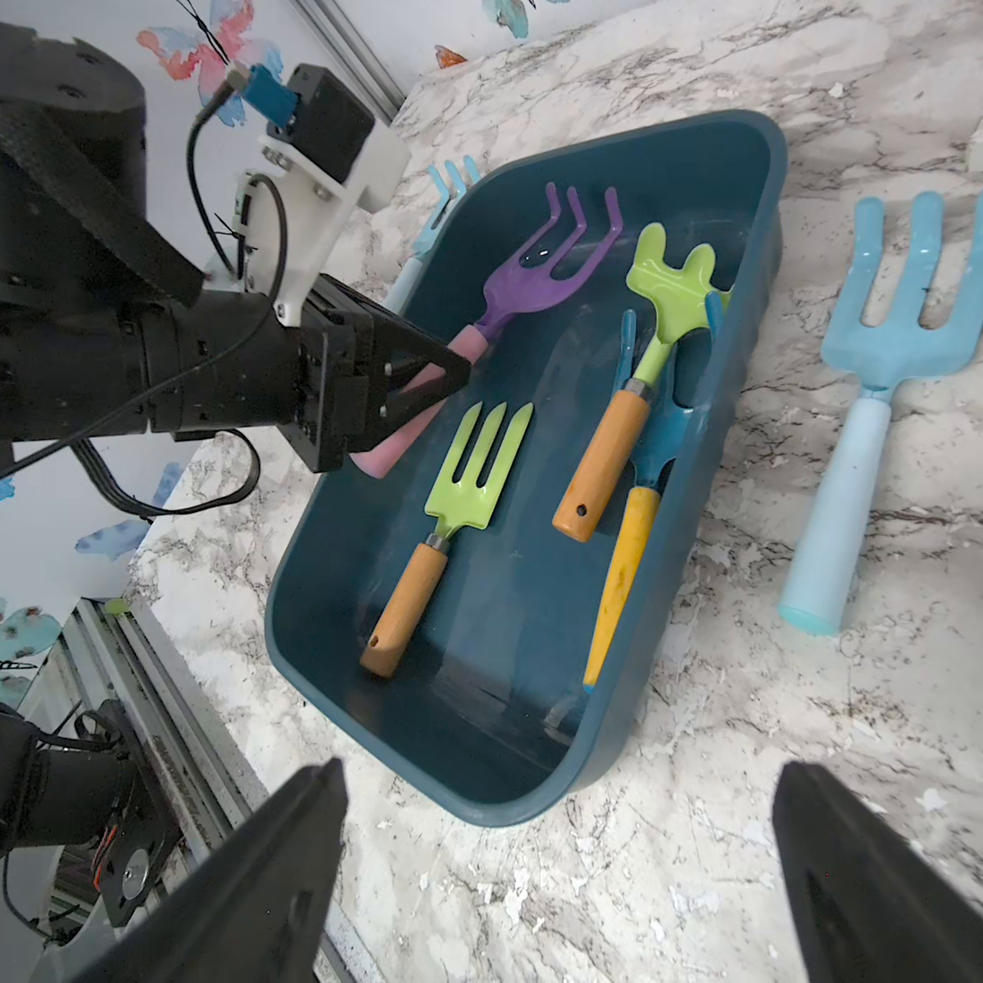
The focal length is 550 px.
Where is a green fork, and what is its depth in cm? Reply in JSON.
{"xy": [460, 503], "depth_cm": 37.4}
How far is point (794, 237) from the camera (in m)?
0.328
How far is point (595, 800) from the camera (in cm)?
26.5
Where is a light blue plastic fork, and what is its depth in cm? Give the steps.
Position in the image: (892, 353)
Edges: (832, 633), (939, 195)
Apparent size = √((939 - 832)² + (633 - 195)²) = 451 px
Actual size ≈ 20.3 cm
Depth = focal length · actual size / apparent size = 550 · 20.3 / 451 = 24.8 cm
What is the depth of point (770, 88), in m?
0.386
